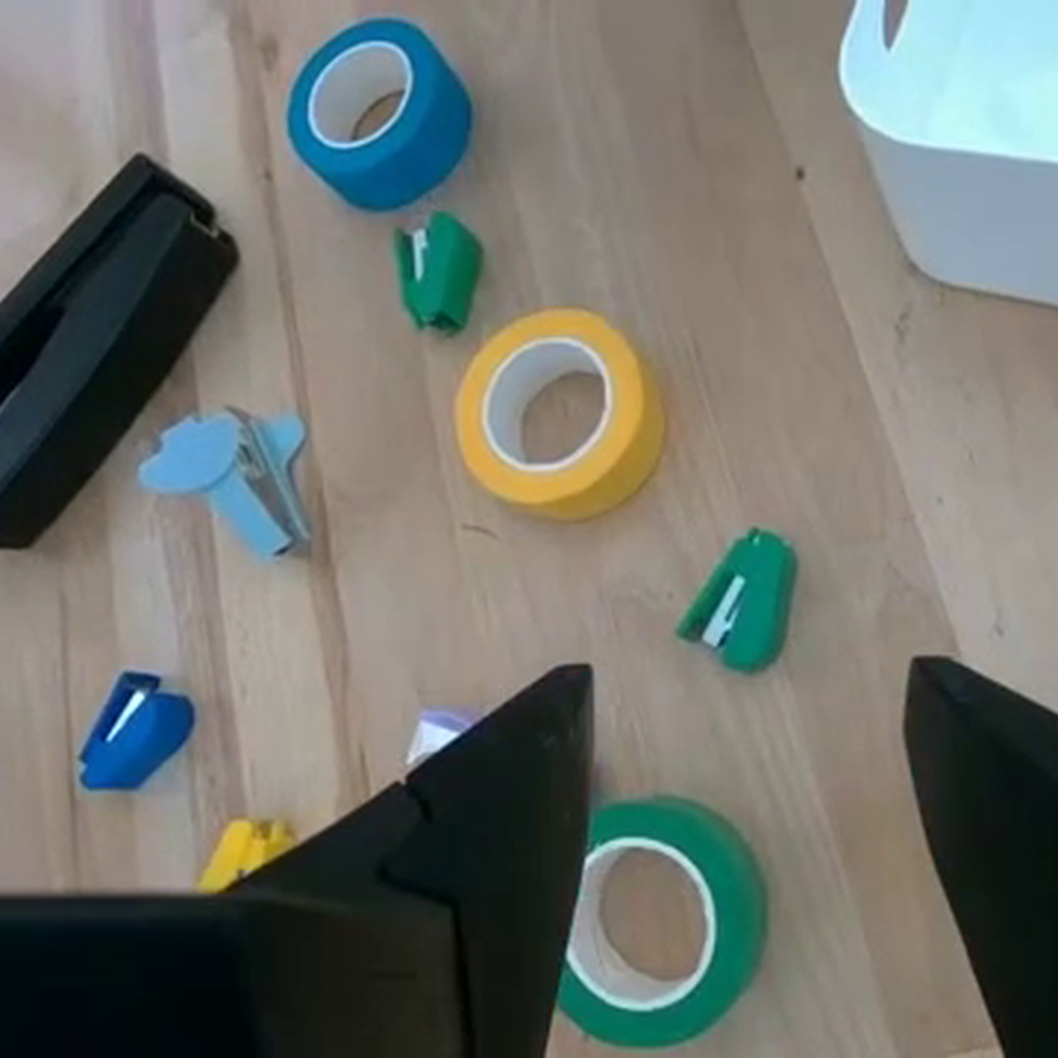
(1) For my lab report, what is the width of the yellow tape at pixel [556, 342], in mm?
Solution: About 61 mm.
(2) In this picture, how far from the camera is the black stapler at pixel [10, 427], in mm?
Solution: Looks like 341 mm.
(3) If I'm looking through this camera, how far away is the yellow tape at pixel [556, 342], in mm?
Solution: Its depth is about 291 mm.
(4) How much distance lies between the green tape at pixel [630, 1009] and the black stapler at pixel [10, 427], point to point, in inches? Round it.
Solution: Roughly 12 in in a straight line.
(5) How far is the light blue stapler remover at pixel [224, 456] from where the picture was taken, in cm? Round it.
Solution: 30 cm or so.
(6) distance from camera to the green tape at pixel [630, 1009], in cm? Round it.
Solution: Estimated at 24 cm.
